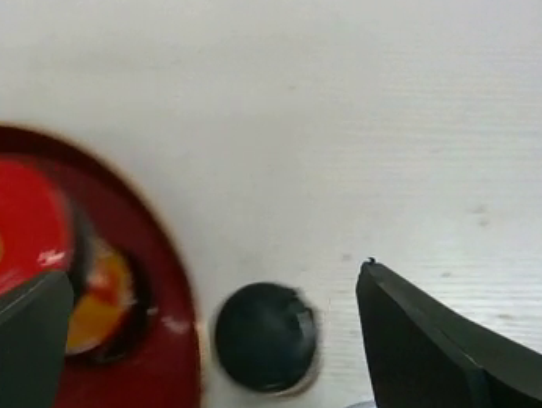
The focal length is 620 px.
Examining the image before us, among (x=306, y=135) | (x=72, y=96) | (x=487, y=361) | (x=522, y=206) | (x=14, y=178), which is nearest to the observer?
(x=487, y=361)

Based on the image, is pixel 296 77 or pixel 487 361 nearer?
pixel 487 361

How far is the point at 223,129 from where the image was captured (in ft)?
1.229

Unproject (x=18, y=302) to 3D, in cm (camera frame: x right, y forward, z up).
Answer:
(-4.8, 11.5, -1.9)

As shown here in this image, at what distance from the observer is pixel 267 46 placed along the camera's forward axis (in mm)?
392

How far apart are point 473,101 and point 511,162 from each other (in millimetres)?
43

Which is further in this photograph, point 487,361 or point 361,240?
point 361,240

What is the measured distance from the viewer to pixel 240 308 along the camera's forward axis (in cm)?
23.2

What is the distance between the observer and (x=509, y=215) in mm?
341

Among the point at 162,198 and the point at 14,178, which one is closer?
the point at 14,178

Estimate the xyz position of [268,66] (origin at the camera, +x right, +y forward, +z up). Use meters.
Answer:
(-0.002, 0.386, 0.086)

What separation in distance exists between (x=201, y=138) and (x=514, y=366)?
304mm

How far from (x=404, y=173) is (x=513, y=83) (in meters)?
0.085

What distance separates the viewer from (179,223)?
357mm

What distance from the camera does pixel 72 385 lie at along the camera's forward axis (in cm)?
32.8

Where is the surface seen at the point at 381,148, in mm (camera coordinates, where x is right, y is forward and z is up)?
(63, 361, 32)

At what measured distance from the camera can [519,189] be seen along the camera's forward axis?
346mm

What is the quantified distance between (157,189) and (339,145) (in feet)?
0.362

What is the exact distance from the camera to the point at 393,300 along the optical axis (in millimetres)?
119

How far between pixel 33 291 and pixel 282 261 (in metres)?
0.228

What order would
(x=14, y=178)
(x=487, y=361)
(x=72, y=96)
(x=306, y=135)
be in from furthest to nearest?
(x=72, y=96) → (x=306, y=135) → (x=14, y=178) → (x=487, y=361)

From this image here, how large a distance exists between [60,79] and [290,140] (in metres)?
0.160

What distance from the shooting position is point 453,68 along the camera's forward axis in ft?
1.229
